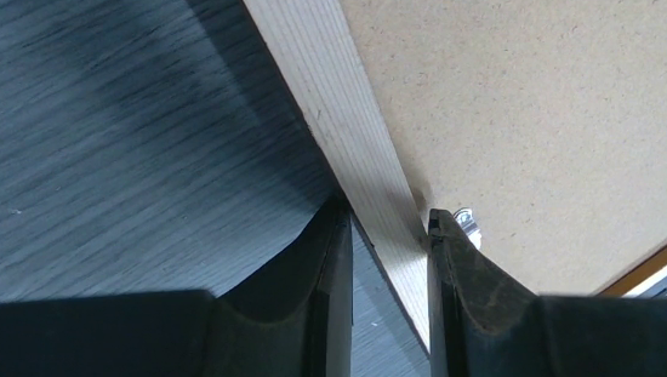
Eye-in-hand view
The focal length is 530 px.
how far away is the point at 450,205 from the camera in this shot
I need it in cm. About 16.0 cm
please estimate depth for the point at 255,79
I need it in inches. About 4.6 in
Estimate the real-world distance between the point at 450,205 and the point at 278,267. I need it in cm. About 7.8 cm
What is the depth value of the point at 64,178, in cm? About 11.5 cm
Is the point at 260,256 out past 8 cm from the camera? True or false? True
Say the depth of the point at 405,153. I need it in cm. About 14.0 cm
